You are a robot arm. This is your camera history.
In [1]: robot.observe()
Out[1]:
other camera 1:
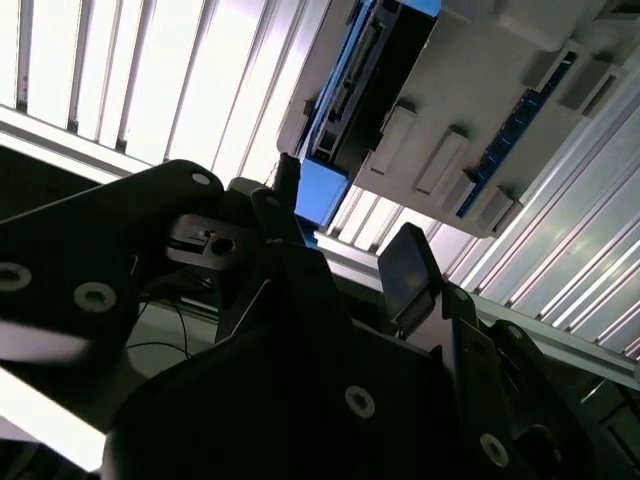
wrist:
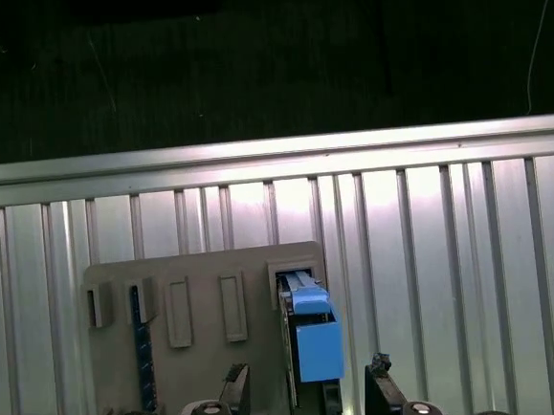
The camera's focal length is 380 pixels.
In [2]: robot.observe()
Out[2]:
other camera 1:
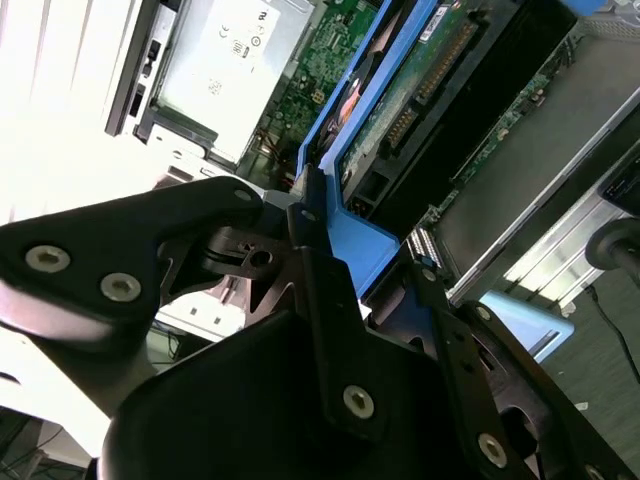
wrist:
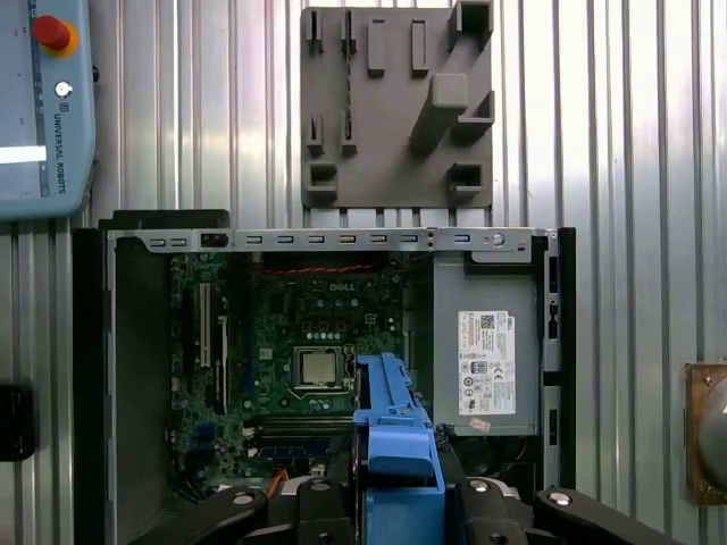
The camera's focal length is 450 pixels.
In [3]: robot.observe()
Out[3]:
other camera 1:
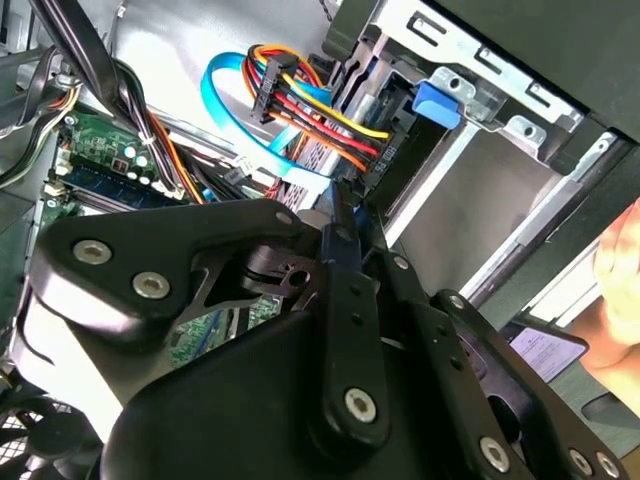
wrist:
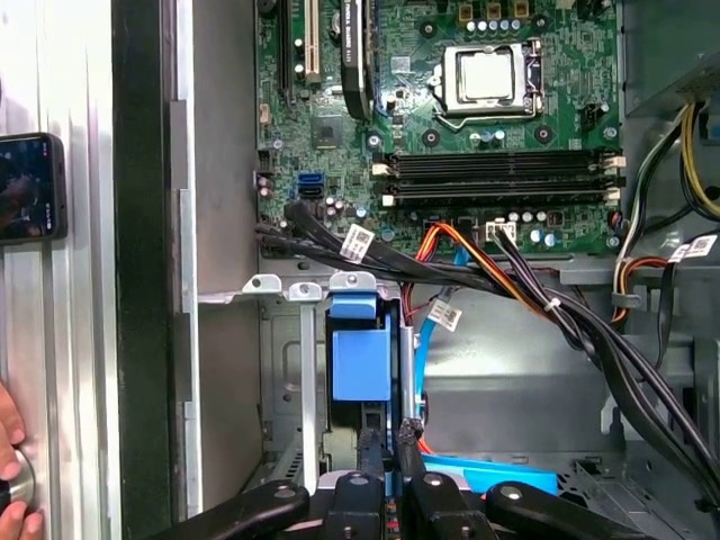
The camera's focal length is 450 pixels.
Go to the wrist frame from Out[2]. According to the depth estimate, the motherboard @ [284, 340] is 47 cm from the camera.
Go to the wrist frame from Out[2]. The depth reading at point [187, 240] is 32 cm.
